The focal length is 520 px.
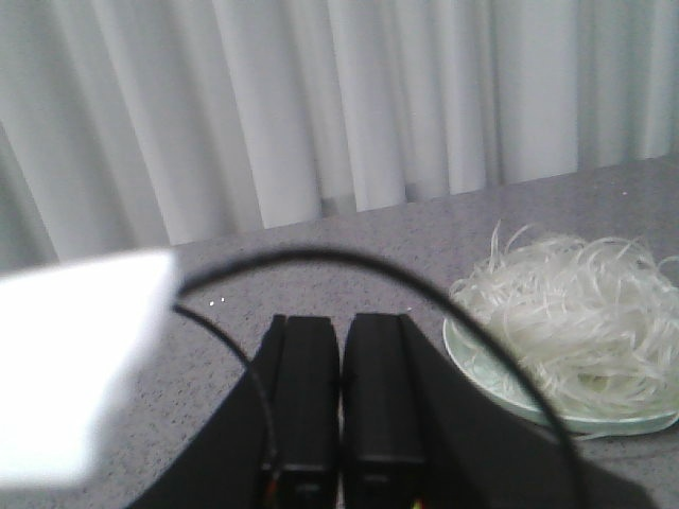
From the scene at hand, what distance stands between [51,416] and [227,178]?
2.059 ft

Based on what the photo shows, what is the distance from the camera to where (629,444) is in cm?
30.4

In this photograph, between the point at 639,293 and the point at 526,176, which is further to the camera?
the point at 526,176

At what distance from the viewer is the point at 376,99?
664 millimetres

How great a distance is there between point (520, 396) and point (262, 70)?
481 mm

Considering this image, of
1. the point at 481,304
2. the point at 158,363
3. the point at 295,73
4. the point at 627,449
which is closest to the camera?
the point at 627,449

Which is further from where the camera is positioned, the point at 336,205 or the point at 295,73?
the point at 336,205

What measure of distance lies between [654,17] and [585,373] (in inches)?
20.85

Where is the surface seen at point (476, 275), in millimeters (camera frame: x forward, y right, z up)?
(398, 104, -34)

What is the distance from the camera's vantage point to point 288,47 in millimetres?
650

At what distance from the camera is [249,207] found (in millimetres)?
754

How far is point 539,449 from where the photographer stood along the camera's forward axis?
68 millimetres

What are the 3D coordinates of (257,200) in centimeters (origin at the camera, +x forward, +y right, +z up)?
(73.7, -11.8, 4.3)

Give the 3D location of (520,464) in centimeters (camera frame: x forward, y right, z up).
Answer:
(6.5, 2.2, -2.9)

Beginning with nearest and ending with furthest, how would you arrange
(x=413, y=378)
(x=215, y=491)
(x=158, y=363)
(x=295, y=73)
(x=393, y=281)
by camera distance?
1. (x=215, y=491)
2. (x=413, y=378)
3. (x=158, y=363)
4. (x=393, y=281)
5. (x=295, y=73)

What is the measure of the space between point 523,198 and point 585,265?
1.119 feet

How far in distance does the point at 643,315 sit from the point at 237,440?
0.987ft

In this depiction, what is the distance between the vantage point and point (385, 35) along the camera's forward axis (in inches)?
25.81

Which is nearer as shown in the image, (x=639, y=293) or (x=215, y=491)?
(x=215, y=491)

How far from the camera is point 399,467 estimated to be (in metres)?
0.076

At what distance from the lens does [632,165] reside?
69.6 cm

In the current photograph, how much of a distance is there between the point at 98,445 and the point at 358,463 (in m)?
0.379

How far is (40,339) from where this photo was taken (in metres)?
0.148
